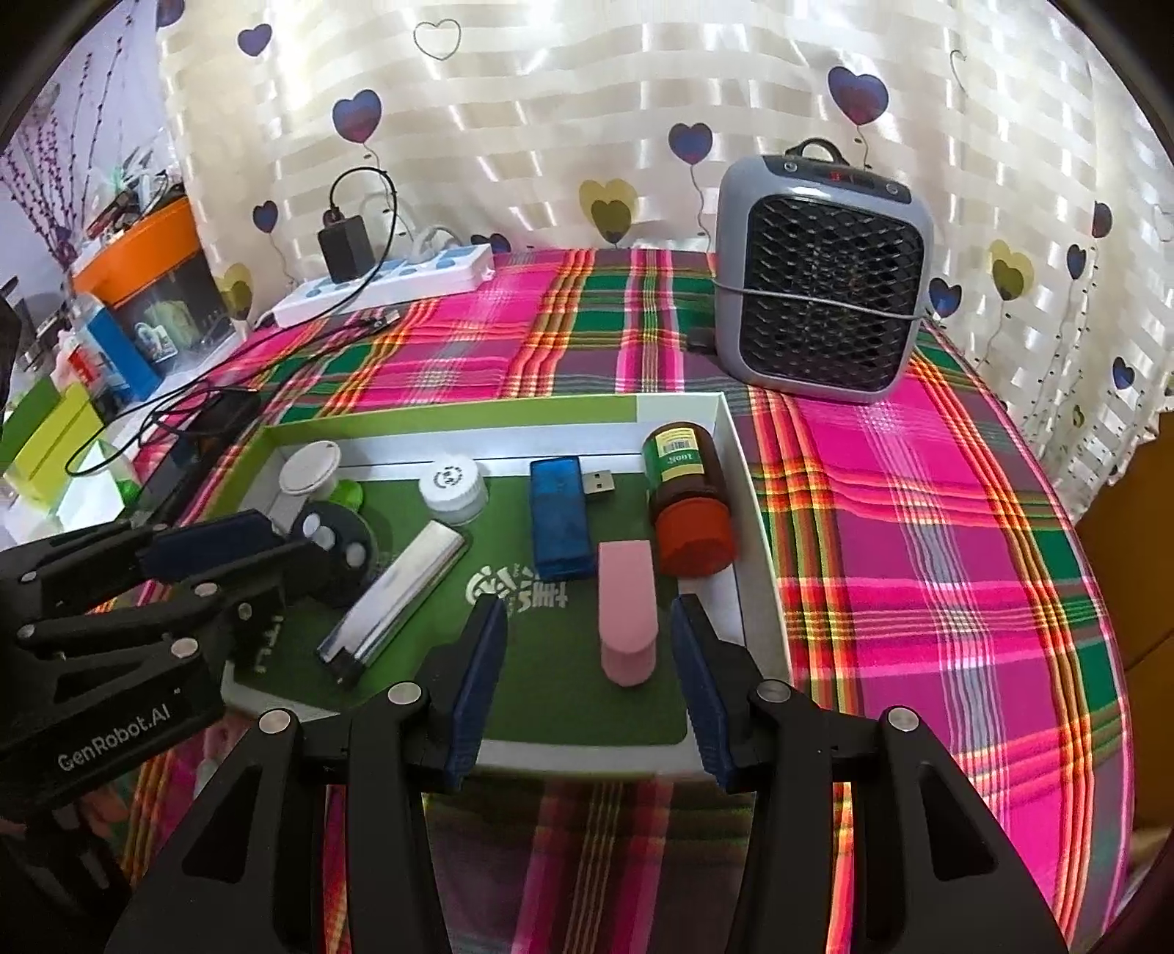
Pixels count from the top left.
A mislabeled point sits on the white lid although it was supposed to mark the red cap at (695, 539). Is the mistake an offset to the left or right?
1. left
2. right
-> 1
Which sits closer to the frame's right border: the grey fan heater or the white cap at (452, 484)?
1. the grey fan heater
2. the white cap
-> 1
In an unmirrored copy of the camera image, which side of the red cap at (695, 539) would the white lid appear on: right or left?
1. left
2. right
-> 1
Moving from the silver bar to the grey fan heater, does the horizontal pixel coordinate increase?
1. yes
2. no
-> 1
